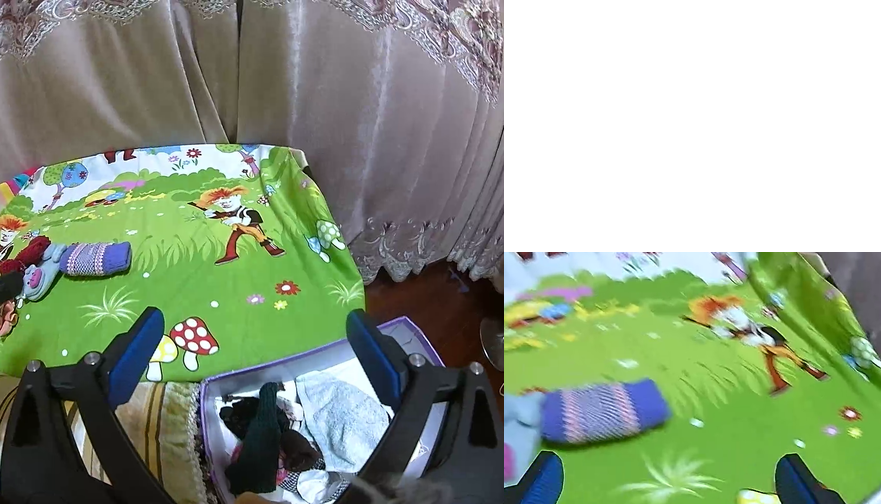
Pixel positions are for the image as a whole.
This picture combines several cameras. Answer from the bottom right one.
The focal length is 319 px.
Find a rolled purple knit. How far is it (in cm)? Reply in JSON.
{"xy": [604, 412], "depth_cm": 30.3}
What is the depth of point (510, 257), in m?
0.547
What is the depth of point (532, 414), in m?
0.285
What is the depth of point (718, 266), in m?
0.656
